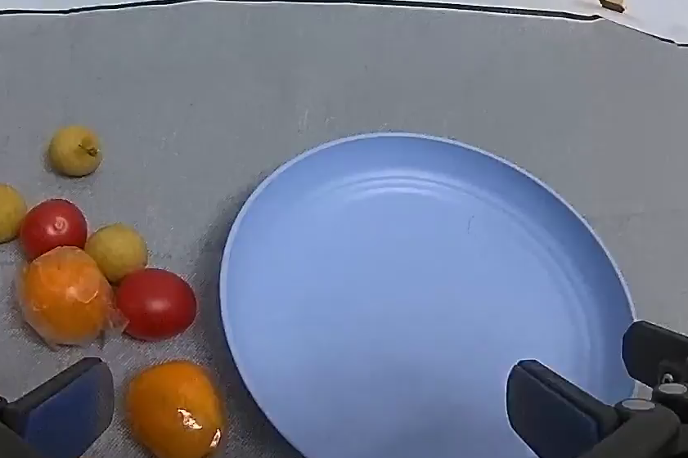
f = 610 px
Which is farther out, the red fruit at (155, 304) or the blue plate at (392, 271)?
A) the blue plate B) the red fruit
A

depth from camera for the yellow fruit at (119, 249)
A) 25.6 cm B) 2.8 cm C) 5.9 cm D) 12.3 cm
A

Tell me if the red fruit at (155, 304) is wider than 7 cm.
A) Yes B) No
B

